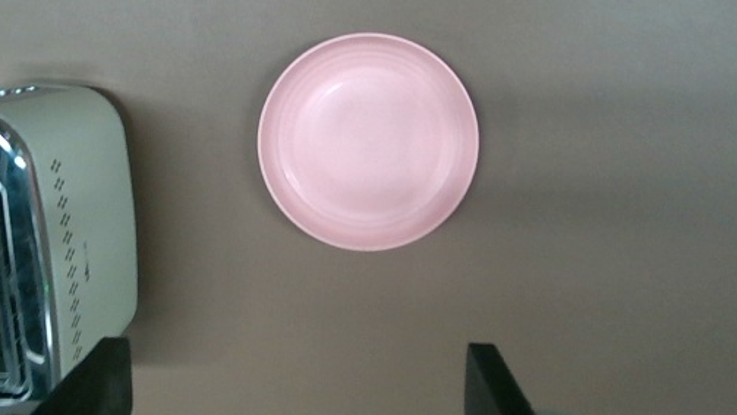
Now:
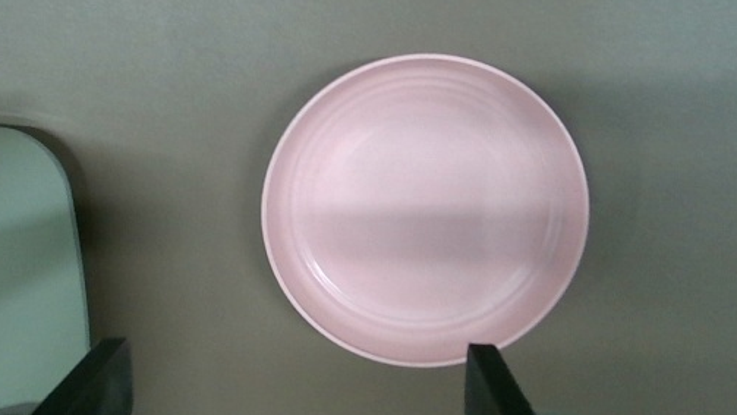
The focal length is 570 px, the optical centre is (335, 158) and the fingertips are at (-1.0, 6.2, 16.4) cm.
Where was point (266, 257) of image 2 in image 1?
[262, 176]
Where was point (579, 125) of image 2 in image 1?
[473, 84]
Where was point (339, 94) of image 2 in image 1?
[310, 61]
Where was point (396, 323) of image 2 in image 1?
[351, 222]
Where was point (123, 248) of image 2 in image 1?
[161, 173]
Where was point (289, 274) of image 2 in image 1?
[277, 188]
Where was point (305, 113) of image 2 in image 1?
[286, 75]
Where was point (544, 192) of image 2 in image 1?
[450, 131]
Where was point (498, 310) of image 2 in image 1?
[420, 212]
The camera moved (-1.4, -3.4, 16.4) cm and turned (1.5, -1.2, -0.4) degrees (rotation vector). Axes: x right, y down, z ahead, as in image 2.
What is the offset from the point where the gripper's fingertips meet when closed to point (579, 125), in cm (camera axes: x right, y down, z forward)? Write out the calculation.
In image 1: (473, 84)
Lens distortion: small
Corrected for the turn = (473, 84) rotated by (-1.5, 1.2, 0.4) degrees = (486, 100)
Parallax in x = 486 - 579 = -93 px
Pixels from centre = 486 - 335 = 151 px
Depth = (focal length * move right - pixels from centre * move ahead) / parallax = (570 * (-1.4) - 151 * 16.4) / (-93) = (-798 - 2476.4) / (-93) = -3274.4 / (-93) = 35.2 cm
Right of the camera = (x - centre x) * depth / focal length = (579 - 335) * 35.2 / 570 = 15.1 cm
Down from the camera = (y - centre y) * depth / focal length = (125 - 158) * 35.2 / 570 = -2.0 cm
From the fingertips = (right, down, depth) - fingertips = (15.1, -2.0, 35.2) - (-1.0, 6.2, 16.4) = (16.1, -8.2, 18.8) cm
Between the fingers? no
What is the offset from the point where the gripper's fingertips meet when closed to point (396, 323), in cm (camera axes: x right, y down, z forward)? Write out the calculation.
In image 1: (351, 222)
Lens distortion: small
Corrected for the turn = (351, 222) rotated by (-1.5, 1.2, 0.4) degrees = (363, 237)
Parallax in y = 237 - 323 = -86 px
Pixels from centre = 237 - 158 = 79 px
Depth = (focal length * move down - pixels from centre * move ahead) / parallax = (570 * (-3.4) - 79 * 16.4) / (-86) = (-1938 - 1295.6) / (-86) = -3233.6 / (-86) = 37.6 cm
Right of the camera = (x - centre x) * depth / focal length = (396 - 335) * 37.6 / 570 = 4.0 cm
Down from the camera = (y - centre y) * depth / focal length = (323 - 158) * 37.6 / 570 = 10.9 cm
From the fingertips = (right, down, depth) - fingertips = (4.0, 10.9, 37.6) - (-1.0, 6.2, 16.4) = (5.0, 4.7, 21.2) cm
Between the fingers? no
